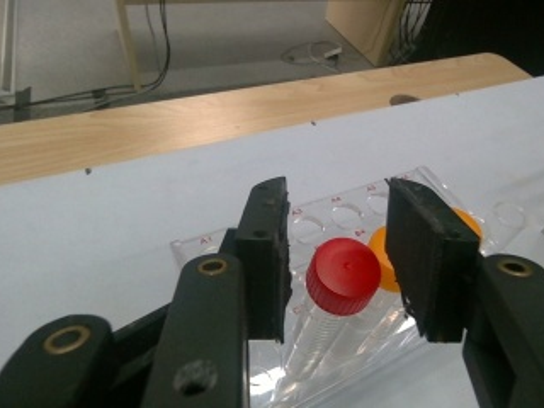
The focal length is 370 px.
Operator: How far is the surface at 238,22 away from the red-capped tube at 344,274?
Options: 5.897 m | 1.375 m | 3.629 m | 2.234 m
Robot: 2.234 m
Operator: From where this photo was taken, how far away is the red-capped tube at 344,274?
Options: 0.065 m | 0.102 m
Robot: 0.102 m
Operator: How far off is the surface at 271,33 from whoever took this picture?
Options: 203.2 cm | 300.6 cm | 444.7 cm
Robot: 203.2 cm
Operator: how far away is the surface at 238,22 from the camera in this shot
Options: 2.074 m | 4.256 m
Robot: 2.074 m
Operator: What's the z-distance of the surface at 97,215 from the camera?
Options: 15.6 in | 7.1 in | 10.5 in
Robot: 10.5 in
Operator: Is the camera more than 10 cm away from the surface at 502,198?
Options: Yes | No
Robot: Yes
